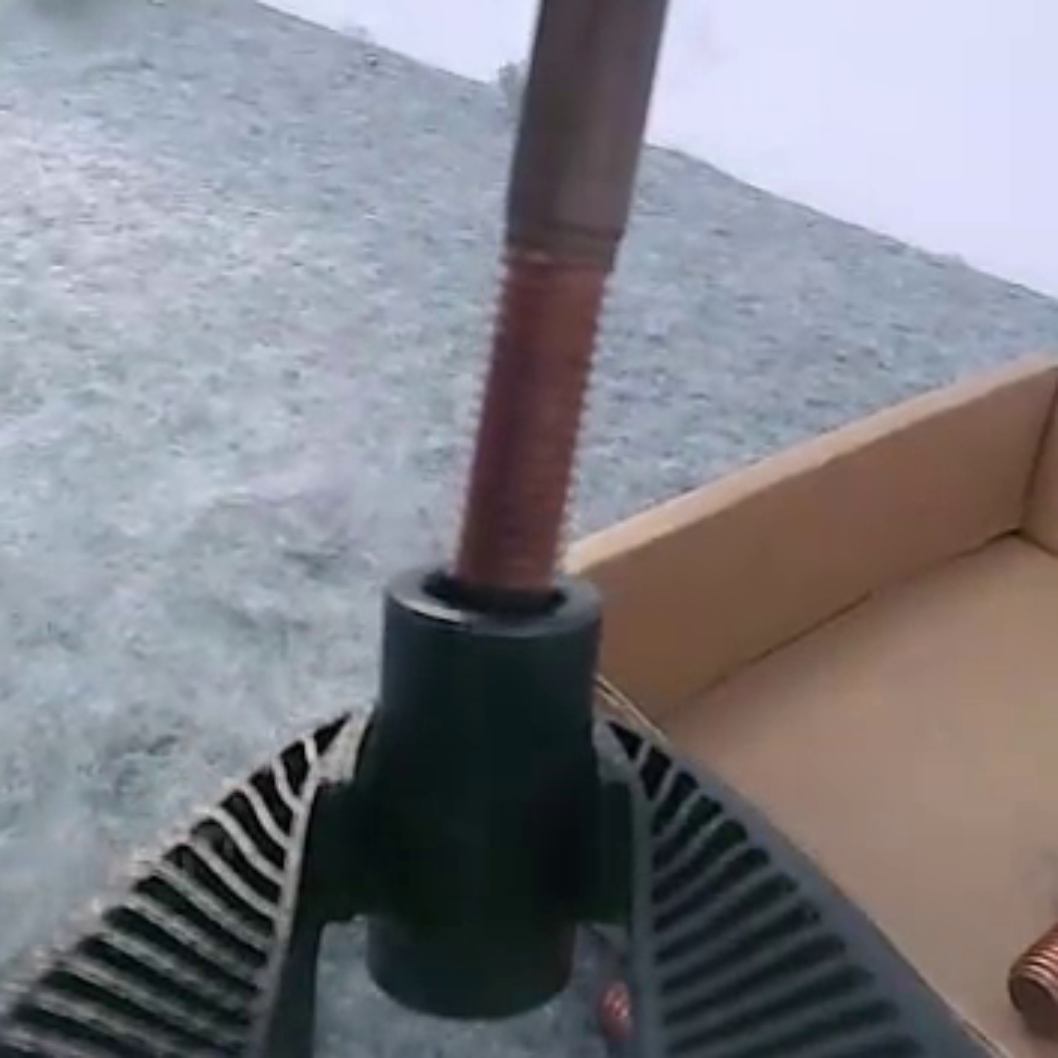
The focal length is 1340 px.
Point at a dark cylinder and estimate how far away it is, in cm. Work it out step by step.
Location: (476, 781)
Endpoints: (353, 793), (596, 797)
Span in the image = √((596 − 353)² + (797 − 793)²) = 243 px
Physical span ≈ 2.0 cm
Depth = focal length × physical span / span in the image = 1340 × 2.0 / 243 = 11.0 cm
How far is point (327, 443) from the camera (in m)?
0.280
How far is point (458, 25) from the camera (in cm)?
53.8
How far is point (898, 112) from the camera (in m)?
0.447
